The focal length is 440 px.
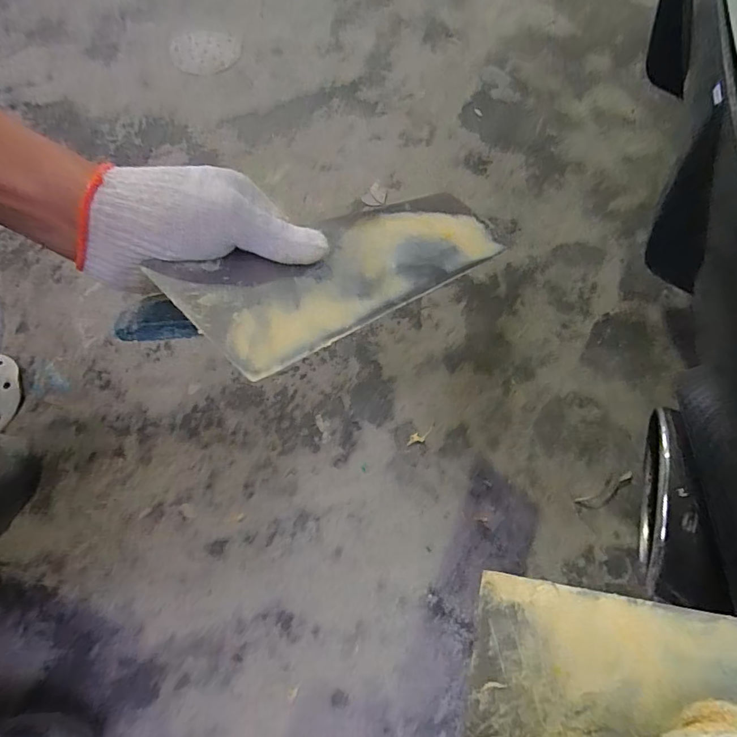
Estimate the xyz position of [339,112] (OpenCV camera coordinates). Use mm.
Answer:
(-56, -498, 859)

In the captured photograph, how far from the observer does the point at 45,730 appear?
1.476 feet

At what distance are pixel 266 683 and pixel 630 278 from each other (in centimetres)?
74.9

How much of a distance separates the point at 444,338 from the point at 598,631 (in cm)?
50.5

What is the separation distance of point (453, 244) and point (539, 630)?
302 millimetres

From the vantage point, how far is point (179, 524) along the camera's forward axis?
551mm

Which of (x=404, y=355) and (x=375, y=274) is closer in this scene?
(x=375, y=274)

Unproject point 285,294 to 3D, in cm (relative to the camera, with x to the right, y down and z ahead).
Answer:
(-5.0, -4.5, 26.8)

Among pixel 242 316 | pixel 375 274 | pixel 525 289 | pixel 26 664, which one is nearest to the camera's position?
pixel 242 316

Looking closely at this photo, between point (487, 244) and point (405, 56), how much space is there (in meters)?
0.74

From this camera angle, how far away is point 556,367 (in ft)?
2.10

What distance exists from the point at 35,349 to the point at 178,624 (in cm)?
43.3

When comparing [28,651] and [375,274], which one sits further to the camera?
[28,651]

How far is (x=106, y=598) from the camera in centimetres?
52.0

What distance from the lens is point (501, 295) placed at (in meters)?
0.69

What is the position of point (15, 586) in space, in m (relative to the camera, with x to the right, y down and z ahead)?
(-0.416, 0.257, 0.519)

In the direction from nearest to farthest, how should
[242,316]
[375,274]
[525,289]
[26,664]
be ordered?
[242,316], [375,274], [26,664], [525,289]

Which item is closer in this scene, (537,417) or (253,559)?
(253,559)

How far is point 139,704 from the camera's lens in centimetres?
47.7

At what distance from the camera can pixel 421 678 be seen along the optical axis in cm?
49.9

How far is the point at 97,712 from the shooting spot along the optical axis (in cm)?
47.3

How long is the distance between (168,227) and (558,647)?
27.5 cm

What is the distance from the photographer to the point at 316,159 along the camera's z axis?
2.678 ft
